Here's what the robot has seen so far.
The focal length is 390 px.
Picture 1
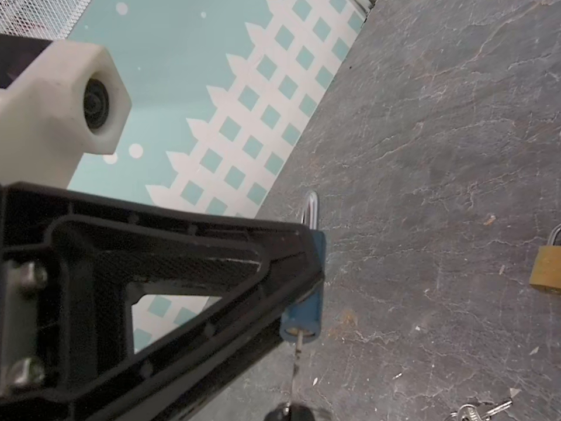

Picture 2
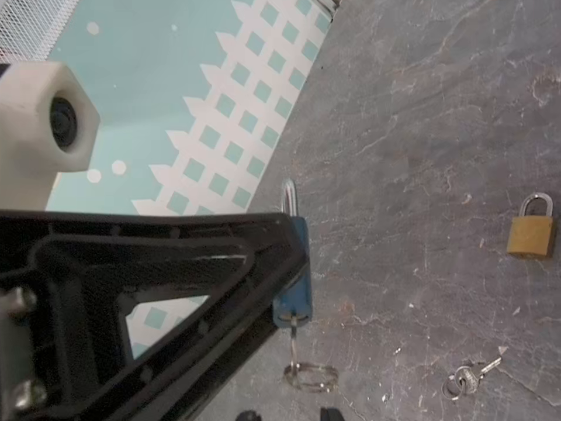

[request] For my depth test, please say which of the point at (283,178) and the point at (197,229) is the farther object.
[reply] The point at (283,178) is deeper.
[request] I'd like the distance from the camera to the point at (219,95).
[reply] Around 0.689 m.
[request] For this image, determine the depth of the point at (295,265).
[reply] Close to 0.102 m.
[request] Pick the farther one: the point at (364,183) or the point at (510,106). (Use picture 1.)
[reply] Probably the point at (364,183).
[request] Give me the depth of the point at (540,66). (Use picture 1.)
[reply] Roughly 0.314 m from the viewpoint.
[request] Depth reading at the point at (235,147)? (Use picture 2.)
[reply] That's 0.710 m.
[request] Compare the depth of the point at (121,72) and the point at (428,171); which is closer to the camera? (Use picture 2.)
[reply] It's the point at (428,171).
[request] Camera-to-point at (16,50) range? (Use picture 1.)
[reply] I'd say 0.145 m.
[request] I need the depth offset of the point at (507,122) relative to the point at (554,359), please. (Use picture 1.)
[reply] The gap is 0.105 m.
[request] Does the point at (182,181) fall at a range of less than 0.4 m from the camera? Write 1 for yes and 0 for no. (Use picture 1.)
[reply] 0
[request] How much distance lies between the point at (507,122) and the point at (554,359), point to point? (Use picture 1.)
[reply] Looks like 0.180 m.
